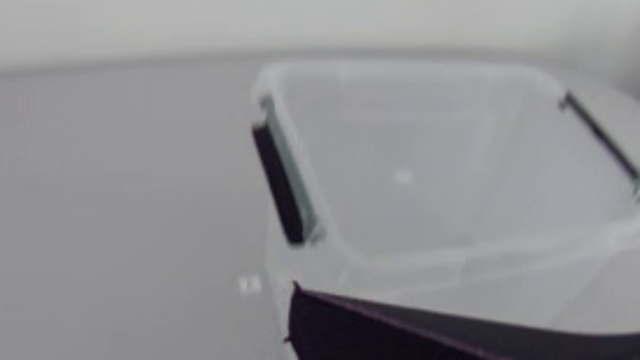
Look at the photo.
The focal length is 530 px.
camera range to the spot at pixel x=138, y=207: 477 mm
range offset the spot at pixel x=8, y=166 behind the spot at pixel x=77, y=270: 70 mm
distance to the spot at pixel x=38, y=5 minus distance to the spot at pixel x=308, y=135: 161 mm
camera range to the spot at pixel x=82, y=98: 591 mm
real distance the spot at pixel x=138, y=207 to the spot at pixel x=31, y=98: 243 mm
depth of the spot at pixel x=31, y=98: 575 mm
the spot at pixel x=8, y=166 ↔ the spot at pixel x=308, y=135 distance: 323 mm
